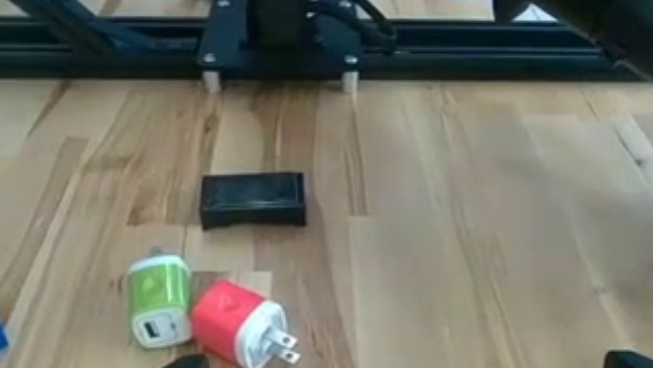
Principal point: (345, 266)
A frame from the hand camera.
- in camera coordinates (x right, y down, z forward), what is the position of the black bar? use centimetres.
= -6.1, -3.8, 38.9
